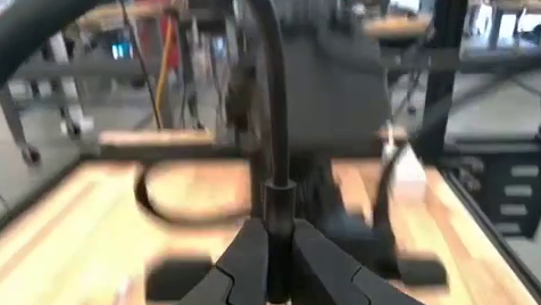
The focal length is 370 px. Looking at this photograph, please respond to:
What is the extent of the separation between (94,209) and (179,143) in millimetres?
286

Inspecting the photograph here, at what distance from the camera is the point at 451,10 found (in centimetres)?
61.9

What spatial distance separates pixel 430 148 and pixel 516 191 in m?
0.190

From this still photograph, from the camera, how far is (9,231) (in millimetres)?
548

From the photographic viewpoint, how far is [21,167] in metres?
2.658

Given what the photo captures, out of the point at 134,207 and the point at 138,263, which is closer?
the point at 138,263

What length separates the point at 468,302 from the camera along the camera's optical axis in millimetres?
401

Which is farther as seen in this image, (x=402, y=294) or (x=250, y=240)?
(x=250, y=240)

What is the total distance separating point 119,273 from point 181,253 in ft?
0.275

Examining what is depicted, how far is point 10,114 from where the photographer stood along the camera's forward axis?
2.665m

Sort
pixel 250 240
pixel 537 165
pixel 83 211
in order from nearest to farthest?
1. pixel 250 240
2. pixel 83 211
3. pixel 537 165

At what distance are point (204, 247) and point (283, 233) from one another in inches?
17.23

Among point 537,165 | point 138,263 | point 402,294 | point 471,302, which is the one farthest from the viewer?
point 537,165

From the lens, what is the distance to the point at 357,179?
667 millimetres

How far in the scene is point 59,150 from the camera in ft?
9.679

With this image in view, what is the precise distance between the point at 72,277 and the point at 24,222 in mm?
195

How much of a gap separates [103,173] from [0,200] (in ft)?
6.729

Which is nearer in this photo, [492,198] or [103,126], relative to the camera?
[492,198]

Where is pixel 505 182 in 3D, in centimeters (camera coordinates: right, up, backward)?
(44.5, -5.9, -72.4)

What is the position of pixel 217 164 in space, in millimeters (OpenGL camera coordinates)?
(-111, -26, -762)

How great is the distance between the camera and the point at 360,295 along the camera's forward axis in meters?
0.062

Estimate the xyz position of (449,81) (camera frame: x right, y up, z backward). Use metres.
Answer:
(0.306, 0.121, -0.658)

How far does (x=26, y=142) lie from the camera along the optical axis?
2851mm
